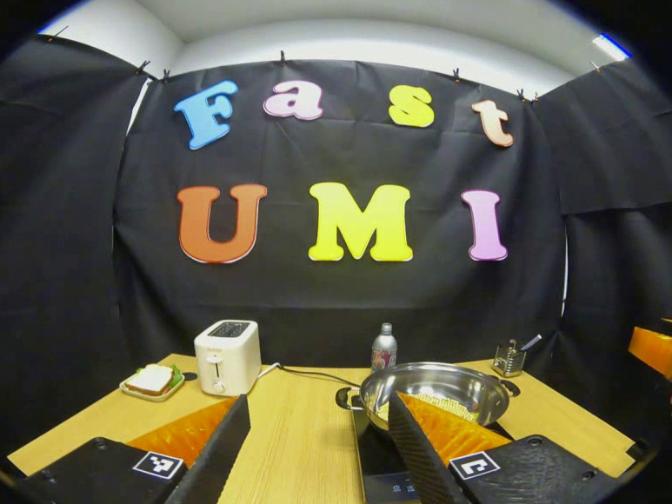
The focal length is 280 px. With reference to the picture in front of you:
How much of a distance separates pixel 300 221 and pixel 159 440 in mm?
861

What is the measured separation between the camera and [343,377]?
2.234ft

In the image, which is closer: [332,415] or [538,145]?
[332,415]

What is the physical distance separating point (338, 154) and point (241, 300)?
0.661 meters

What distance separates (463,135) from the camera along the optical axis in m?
0.957

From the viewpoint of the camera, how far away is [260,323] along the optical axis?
87.1 cm

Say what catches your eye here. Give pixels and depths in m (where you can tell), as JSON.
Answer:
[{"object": "tabletop", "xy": [294, 484], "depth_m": 0.260}, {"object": "small wire holder", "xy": [509, 359]}, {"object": "pot", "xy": [437, 388], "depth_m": 0.475}, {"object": "bottle", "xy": [384, 348], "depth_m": 0.609}, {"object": "sandwich plate", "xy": [151, 382], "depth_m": 0.470}, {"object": "toaster", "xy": [227, 368], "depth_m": 0.521}]

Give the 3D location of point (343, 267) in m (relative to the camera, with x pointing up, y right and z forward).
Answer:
(-0.055, 0.026, 0.900)

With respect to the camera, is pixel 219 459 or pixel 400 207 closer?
pixel 219 459

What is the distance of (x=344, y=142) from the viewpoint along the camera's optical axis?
935mm

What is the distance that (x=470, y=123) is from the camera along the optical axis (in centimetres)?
96.6

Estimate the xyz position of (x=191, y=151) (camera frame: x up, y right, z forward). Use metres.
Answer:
(0.447, -0.534, 0.890)

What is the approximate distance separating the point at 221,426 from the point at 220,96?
1245mm

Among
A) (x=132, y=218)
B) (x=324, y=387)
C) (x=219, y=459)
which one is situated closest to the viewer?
(x=219, y=459)

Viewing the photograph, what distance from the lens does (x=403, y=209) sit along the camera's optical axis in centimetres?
92.4

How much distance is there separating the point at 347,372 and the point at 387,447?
1.282 feet

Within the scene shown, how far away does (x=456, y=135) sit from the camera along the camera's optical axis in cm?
96.0

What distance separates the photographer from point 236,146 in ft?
2.987
